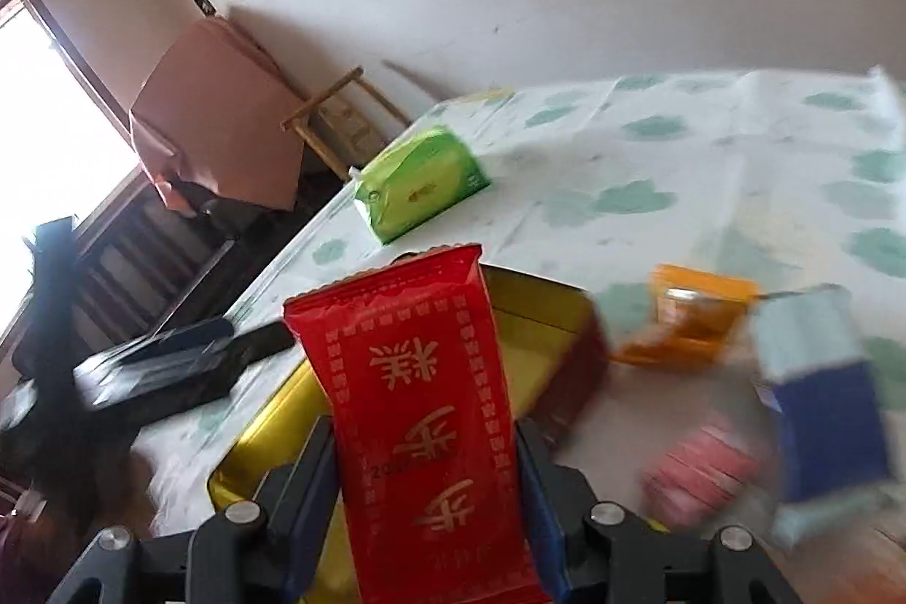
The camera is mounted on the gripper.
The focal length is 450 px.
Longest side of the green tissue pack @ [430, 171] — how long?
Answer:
~12.9 cm
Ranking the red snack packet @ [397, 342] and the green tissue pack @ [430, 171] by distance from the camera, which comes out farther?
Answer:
The green tissue pack
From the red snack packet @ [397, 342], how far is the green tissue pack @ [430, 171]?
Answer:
~35.6 cm
